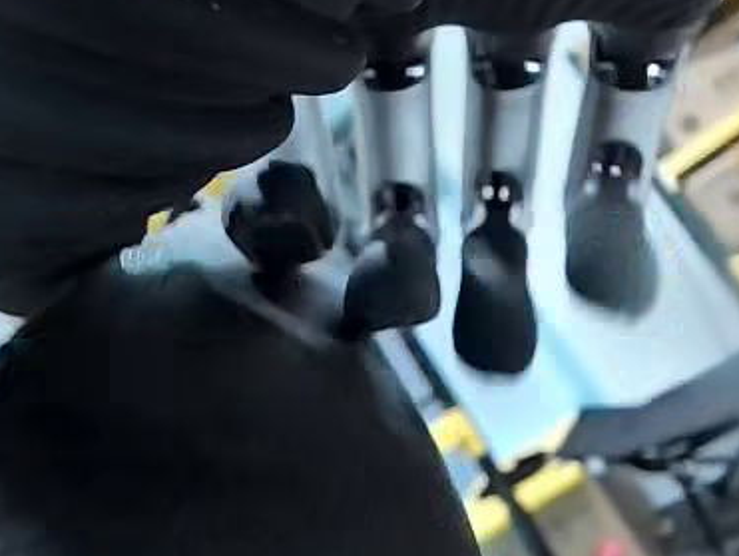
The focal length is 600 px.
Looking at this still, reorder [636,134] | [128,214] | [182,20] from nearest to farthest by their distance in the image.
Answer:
1. [182,20]
2. [128,214]
3. [636,134]

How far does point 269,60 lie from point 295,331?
0.05m

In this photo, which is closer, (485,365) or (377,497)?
(377,497)

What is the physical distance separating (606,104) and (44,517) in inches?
3.99

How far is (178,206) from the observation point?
0.290 ft

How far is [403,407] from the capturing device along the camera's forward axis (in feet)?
0.35

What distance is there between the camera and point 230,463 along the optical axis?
0.08 metres

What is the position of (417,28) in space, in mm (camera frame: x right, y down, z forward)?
(8, -38, 92)

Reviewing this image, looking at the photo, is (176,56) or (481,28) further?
(481,28)

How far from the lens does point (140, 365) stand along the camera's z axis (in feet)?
0.28

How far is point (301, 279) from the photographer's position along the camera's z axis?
0.11m

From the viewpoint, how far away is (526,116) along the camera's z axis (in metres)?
0.12

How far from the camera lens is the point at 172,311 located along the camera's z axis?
0.304 feet

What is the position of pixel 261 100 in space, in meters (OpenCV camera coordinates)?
(-0.012, -0.020, 0.071)

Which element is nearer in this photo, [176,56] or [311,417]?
[176,56]

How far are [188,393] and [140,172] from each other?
0.105ft

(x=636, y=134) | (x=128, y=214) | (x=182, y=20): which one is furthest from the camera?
(x=636, y=134)

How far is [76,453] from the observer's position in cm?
7.5

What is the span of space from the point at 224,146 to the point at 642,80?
7.0 centimetres

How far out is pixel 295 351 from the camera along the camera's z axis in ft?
0.32

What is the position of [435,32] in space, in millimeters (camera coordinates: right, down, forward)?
(11, -42, 102)
